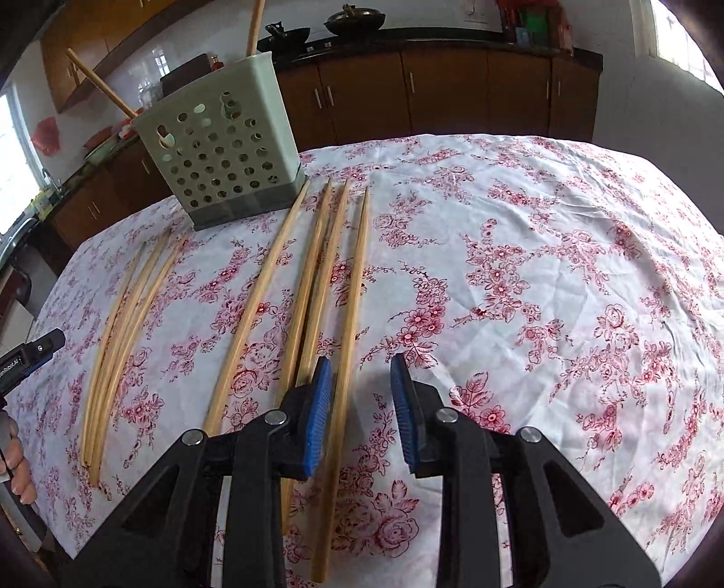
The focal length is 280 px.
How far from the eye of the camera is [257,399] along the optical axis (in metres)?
0.13

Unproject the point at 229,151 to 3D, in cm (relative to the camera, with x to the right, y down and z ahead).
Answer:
(-11.1, -12.0, 19.5)

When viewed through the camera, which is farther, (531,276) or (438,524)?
(531,276)

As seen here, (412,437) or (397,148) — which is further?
(397,148)

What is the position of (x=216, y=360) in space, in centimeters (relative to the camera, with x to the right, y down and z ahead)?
(-8.7, 4.0, 14.9)

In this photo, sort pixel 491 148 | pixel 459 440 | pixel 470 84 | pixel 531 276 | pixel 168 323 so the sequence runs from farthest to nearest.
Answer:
pixel 470 84 → pixel 491 148 → pixel 168 323 → pixel 531 276 → pixel 459 440

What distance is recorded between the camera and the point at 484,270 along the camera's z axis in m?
0.16

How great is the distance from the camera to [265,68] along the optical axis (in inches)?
6.14

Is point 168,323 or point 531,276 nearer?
point 531,276

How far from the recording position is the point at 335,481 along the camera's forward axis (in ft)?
0.33

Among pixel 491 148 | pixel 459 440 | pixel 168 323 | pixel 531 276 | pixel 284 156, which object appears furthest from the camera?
pixel 491 148

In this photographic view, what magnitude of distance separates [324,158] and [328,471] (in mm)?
312

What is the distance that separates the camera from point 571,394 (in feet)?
0.33

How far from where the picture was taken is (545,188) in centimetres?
20.9

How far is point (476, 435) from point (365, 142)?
34.1 cm

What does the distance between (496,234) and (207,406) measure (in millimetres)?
216

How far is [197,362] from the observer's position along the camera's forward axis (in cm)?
15.0

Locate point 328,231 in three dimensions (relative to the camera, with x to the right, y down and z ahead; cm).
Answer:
(-2.5, -4.8, 20.8)

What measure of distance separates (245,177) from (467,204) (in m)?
0.19

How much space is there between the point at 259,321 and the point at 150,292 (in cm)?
13.3

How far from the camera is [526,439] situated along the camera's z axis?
6.3 cm

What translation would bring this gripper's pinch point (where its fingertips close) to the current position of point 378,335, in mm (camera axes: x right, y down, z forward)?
(8, -15, 15)

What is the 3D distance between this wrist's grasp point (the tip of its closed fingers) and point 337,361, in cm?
1.6

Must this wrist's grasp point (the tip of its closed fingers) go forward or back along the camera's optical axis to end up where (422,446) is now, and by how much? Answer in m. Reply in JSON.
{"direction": "back", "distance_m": 0.059}

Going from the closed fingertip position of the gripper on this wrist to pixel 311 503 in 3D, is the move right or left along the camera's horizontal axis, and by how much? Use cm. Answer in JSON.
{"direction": "left", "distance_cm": 2.2}

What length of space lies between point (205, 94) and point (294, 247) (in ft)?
0.48

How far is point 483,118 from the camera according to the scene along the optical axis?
1.10 m
